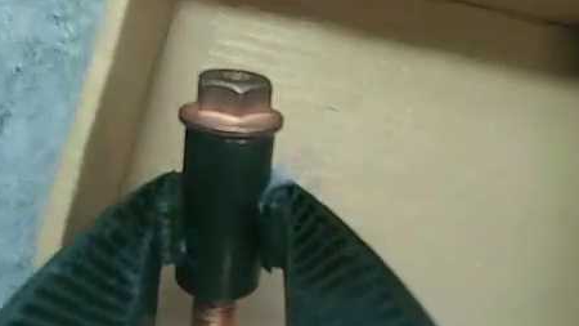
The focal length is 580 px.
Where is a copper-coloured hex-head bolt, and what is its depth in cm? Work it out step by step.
Location: (232, 107)
Opposite edges: (230, 70), (230, 135)
Size in the image = 135 - 70 = 65 px
Physical size ~ 1.3 cm
Depth = focal length * physical size / size in the image = 580 * 1.3 / 65 = 11.6 cm
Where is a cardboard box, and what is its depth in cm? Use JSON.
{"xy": [454, 56], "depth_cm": 17.2}
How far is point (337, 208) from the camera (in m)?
0.161
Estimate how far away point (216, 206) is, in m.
0.114
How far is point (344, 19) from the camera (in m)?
0.171
